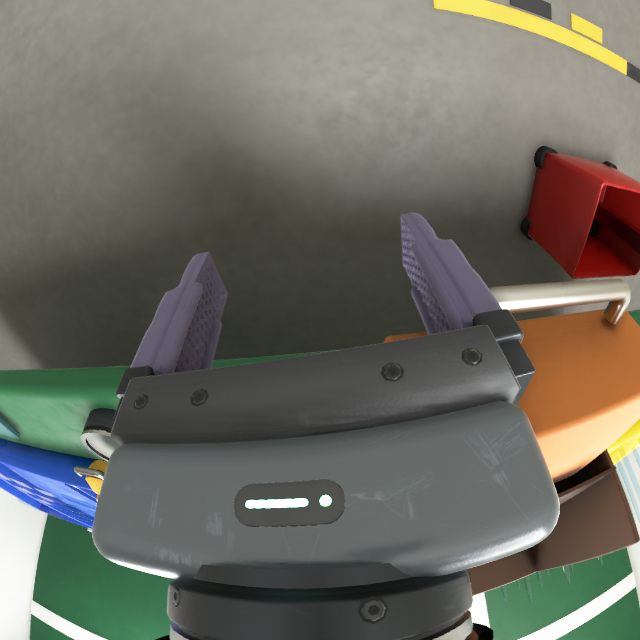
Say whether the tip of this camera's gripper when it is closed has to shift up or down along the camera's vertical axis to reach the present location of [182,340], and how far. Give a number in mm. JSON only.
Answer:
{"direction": "down", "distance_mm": 39}

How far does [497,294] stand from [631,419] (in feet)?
0.455

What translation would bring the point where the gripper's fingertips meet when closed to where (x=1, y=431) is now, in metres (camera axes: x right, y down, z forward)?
(-0.603, 0.245, 0.191)

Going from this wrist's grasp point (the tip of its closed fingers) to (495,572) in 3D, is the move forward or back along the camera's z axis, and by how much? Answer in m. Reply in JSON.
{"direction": "forward", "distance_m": 0.081}

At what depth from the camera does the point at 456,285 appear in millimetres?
92

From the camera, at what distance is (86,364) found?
4.321ft

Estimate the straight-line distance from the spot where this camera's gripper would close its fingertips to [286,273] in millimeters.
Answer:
901

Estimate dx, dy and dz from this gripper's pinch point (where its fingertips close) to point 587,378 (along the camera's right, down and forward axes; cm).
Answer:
(13.5, 6.0, -4.1)

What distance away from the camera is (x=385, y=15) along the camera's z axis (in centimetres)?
50.2

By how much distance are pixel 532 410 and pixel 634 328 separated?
0.118 metres

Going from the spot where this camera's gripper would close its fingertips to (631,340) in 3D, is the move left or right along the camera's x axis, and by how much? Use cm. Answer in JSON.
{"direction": "right", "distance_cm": 19.3}

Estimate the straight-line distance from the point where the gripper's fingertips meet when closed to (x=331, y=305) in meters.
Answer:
0.991

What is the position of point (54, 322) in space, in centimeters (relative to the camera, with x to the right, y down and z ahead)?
(-127.4, 1.2, 111.2)

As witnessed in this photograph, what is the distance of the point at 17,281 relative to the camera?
0.934 meters

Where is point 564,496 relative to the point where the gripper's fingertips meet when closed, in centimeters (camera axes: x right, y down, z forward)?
(19.3, 16.7, 0.8)

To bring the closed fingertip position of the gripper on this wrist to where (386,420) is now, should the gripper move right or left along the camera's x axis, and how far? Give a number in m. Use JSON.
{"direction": "right", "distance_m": 0.019}

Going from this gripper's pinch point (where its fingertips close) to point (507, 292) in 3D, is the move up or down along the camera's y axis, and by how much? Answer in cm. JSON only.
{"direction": "down", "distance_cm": 2.1}

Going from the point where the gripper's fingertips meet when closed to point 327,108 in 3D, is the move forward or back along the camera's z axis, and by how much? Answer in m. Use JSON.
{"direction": "forward", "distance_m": 0.535}

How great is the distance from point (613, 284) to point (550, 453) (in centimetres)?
9.2

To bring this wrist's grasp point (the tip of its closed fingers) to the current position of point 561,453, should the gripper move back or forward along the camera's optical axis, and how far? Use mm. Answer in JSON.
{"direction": "back", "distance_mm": 31}
